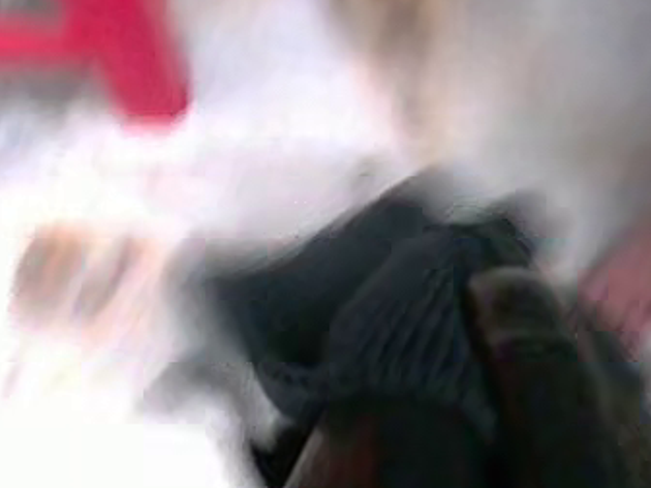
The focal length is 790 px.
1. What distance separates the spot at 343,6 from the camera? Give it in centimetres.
84.3 centimetres.
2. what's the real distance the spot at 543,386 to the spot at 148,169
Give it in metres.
0.726 metres.
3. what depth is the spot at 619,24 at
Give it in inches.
34.8 inches.
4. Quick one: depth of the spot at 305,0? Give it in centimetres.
84.0 centimetres.
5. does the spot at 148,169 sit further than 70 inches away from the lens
No.
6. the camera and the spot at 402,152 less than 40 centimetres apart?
No.
